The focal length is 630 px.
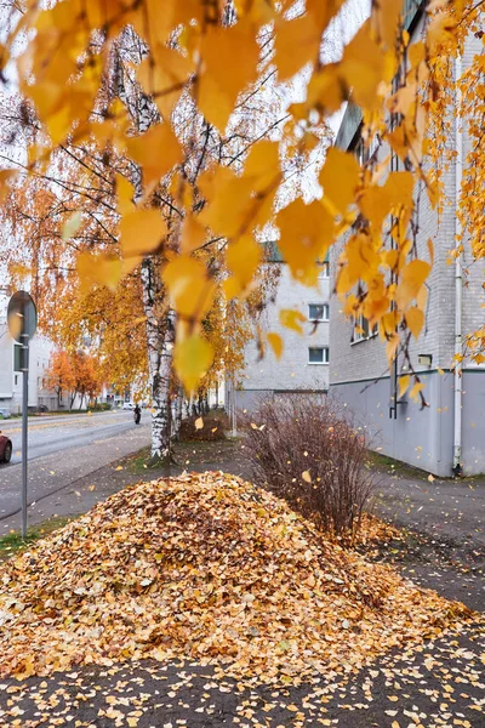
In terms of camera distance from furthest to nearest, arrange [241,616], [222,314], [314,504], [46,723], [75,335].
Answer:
[222,314] → [75,335] → [314,504] → [241,616] → [46,723]

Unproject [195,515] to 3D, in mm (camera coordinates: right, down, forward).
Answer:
(-349, 1128, 4715)

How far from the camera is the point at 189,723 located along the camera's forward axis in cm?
284

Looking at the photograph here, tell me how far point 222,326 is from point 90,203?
5963 millimetres

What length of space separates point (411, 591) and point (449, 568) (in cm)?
94

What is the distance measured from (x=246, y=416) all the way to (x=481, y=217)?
3.14 m

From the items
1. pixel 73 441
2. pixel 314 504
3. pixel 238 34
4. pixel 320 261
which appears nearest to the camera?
pixel 238 34

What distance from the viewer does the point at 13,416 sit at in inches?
1887

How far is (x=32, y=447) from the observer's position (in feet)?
60.7

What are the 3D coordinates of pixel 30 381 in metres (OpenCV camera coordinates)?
(-19.97, 1.66, 59.56)

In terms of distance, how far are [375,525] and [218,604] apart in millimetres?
2943

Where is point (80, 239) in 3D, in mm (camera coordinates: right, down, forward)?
(-3202, -2459, 12484)

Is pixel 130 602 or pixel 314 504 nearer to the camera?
pixel 130 602

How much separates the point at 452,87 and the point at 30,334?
4.41 m

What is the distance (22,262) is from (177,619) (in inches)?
408

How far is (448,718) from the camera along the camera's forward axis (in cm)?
294

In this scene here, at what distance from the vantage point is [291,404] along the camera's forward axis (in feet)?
21.8

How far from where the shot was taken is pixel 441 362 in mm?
10859

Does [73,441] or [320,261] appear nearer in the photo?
[320,261]

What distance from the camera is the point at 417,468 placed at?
1184 centimetres

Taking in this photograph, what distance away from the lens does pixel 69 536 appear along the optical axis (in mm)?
4887

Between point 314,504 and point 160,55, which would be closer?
point 160,55

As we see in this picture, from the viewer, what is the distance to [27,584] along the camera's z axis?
4.43 metres
